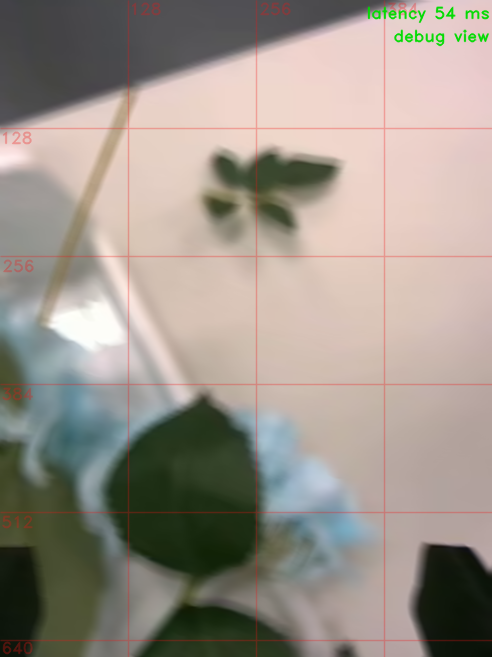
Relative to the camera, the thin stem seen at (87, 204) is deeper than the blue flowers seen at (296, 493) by 14.6 cm.
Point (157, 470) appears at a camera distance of 24.2 cm.
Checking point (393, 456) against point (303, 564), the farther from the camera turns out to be point (393, 456).
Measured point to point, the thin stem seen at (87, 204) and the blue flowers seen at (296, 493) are 28.9 cm apart.
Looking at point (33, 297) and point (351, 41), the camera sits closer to point (33, 297).
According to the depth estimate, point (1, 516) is 29.5 cm from the camera.
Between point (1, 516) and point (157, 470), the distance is 12.8 cm.
